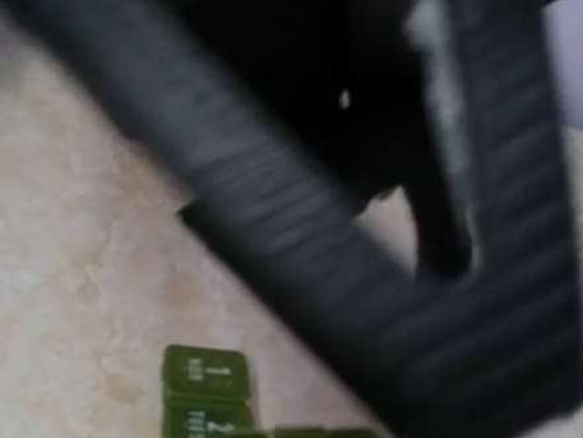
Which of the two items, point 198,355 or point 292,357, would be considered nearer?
point 198,355

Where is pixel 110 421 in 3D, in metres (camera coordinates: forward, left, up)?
(0.297, 0.083, -0.093)

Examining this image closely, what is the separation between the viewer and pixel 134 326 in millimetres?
340

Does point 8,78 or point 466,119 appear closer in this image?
point 466,119

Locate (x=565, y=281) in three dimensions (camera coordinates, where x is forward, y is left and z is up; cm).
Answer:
(5.7, -2.4, -0.5)

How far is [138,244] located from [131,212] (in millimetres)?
26

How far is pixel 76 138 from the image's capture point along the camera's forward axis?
0.432 metres

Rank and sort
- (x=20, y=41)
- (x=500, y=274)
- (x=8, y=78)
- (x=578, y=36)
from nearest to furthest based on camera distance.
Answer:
(x=500, y=274), (x=8, y=78), (x=20, y=41), (x=578, y=36)

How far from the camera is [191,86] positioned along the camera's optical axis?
0.060m

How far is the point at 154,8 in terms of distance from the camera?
0.200 ft

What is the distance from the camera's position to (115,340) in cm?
33.0

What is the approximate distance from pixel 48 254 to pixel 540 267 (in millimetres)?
334

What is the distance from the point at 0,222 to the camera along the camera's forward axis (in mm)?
358

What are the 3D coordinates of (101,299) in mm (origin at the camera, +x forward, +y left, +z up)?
(345, 100, -42)

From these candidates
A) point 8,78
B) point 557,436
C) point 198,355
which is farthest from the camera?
point 8,78

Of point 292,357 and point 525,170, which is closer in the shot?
point 525,170

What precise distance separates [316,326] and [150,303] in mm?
309

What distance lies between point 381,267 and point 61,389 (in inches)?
10.93

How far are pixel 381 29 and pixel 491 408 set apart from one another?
0.086 metres

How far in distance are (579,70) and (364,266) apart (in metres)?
0.761

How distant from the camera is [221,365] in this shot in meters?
0.311

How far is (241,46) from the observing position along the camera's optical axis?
0.117 metres

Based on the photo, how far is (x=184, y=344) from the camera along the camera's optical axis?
13.48 inches
